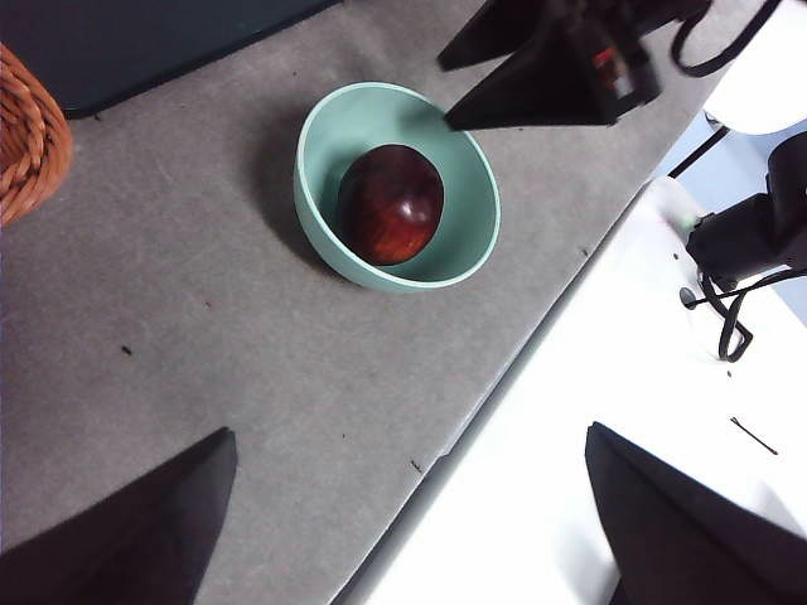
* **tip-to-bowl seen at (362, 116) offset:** Left by 3.0 cm; up by 5.6 cm; forward by 24.5 cm
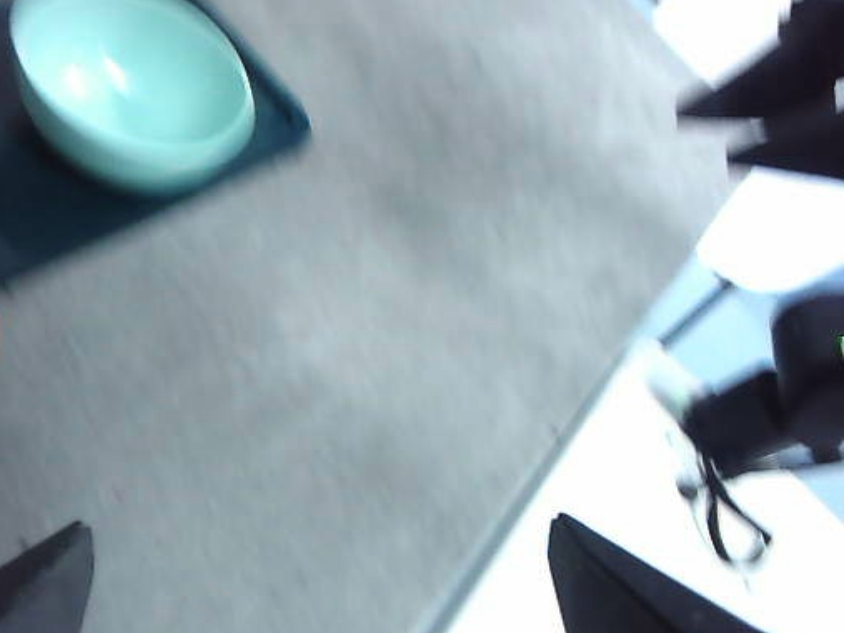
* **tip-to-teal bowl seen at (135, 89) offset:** Left by 11.1 cm; up by 6.3 cm; forward by 36.4 cm
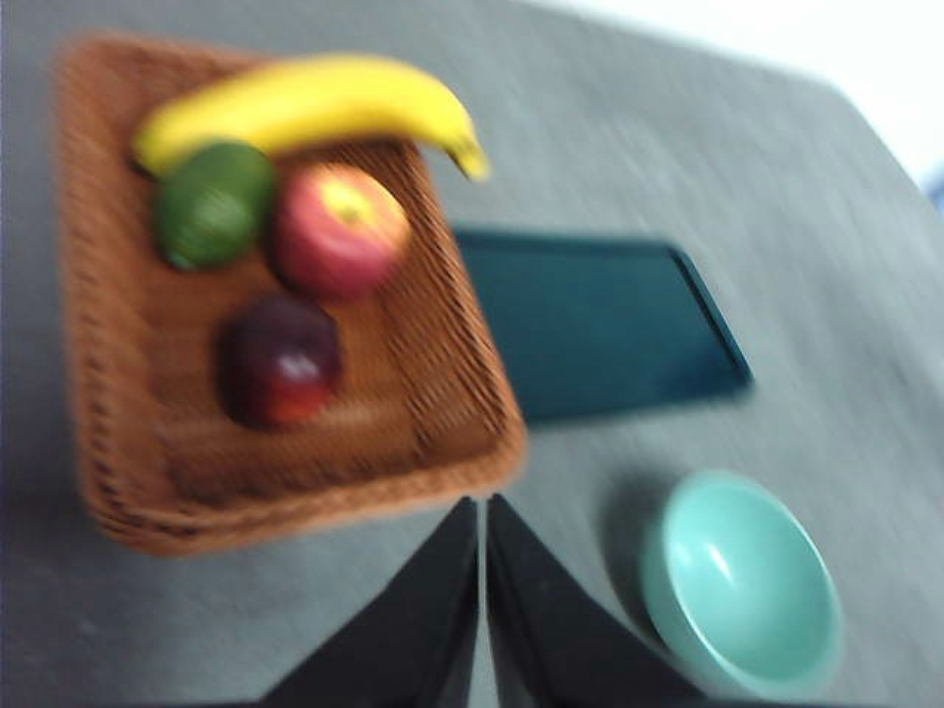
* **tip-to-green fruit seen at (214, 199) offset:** Left by 13.7 cm; up by 2.5 cm; forward by 24.2 cm
